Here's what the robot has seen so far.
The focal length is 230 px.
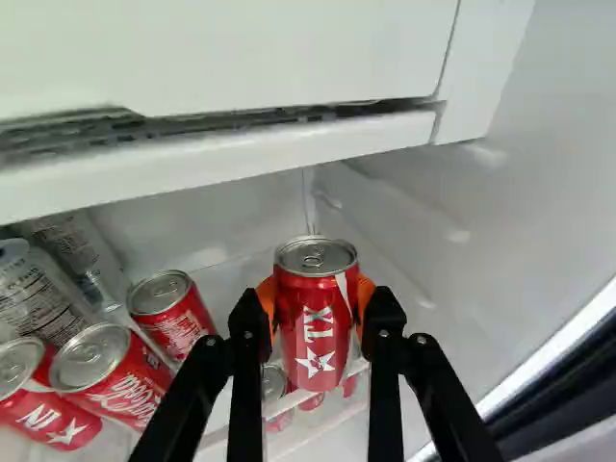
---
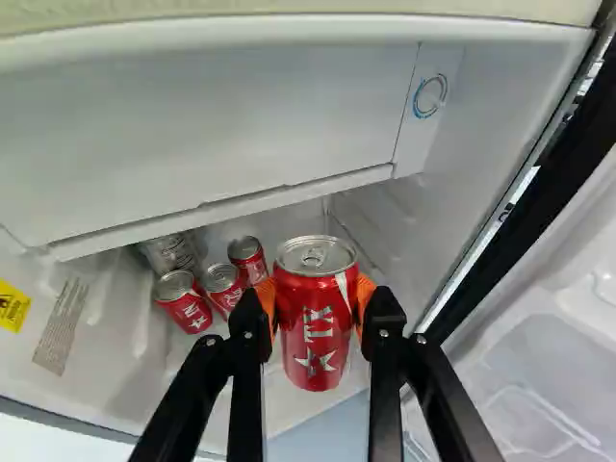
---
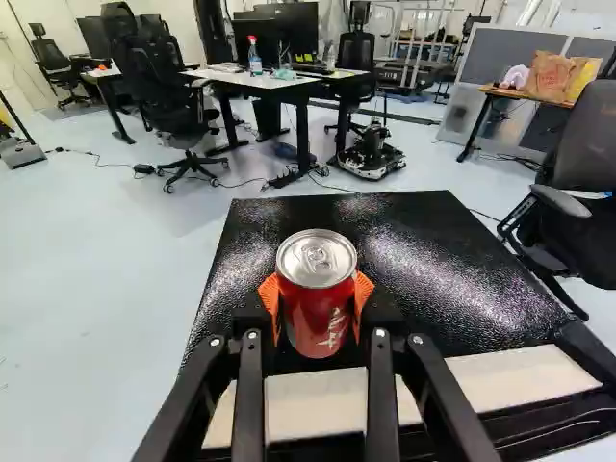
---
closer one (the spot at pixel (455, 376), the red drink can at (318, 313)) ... red drink can at (318, 313)
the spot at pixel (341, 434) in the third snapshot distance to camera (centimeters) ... 19.5
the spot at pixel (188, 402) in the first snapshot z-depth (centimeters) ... 9.3
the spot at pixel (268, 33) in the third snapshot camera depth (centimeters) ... 172.5
